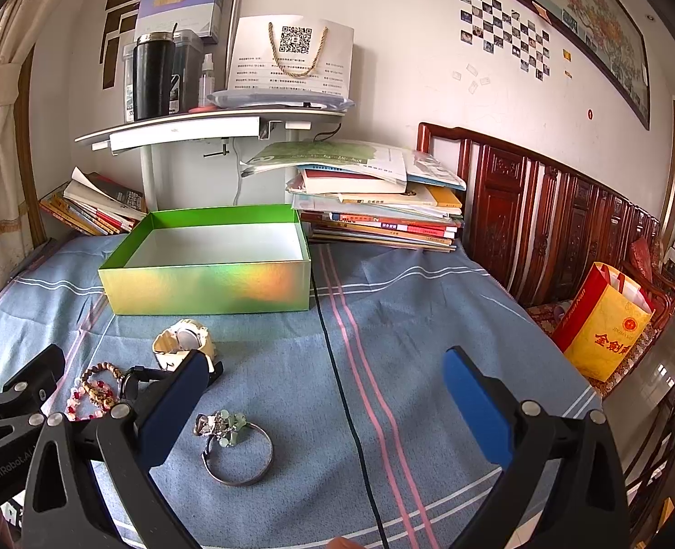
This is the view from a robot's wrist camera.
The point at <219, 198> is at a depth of 25.5 inches.
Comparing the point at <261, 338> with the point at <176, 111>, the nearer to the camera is the point at <261, 338>.
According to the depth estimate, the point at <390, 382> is 10.4 inches from the camera.
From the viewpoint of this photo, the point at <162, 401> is 2.6 inches away.
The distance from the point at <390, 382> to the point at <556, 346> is 10.8 inches.
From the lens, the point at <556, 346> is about 12.2 inches away.
